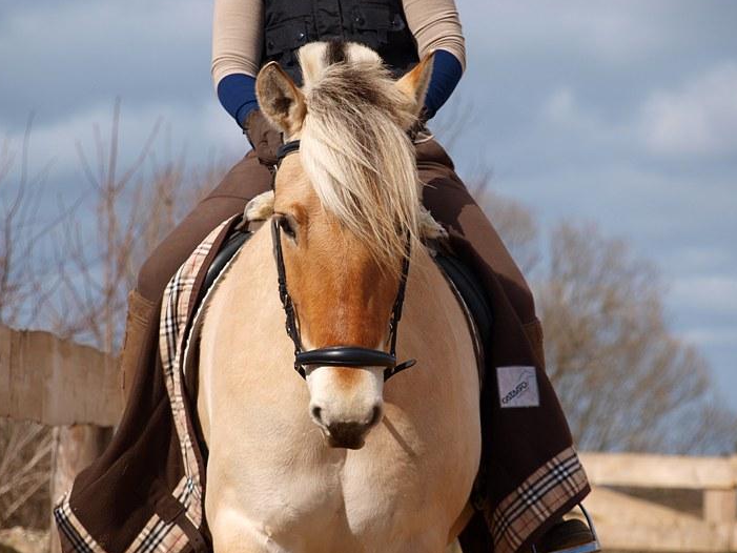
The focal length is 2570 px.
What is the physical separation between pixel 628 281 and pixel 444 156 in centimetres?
6190

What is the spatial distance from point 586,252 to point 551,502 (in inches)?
2486

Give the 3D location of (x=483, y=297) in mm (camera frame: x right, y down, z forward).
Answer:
(433, 77, 9702)

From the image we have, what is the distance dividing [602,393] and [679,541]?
43009mm

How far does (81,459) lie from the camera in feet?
51.6

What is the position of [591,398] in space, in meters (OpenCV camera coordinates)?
(5.73, 3.15, 65.99)

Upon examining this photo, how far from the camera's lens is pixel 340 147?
7590 mm

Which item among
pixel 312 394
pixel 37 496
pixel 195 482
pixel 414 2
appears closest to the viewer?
pixel 312 394

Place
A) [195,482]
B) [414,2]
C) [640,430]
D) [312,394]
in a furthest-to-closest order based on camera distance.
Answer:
[640,430], [414,2], [195,482], [312,394]

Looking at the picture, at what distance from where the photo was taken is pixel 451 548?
21594 millimetres

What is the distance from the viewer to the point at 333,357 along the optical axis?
23.1ft

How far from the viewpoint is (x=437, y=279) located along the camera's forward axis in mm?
8851

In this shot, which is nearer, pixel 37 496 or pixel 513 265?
pixel 513 265

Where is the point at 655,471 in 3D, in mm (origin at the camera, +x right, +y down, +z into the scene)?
(2797, 1901, 25028)

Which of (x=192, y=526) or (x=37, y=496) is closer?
(x=192, y=526)

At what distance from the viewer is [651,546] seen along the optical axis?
78.7 feet

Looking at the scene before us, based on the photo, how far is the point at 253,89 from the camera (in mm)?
10266

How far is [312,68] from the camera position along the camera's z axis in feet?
28.0

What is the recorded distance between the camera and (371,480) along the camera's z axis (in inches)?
311

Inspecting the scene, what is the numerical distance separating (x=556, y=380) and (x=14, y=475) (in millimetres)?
45716

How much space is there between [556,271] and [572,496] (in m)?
61.9

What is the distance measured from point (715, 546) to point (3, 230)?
833 centimetres

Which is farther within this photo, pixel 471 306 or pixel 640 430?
pixel 640 430
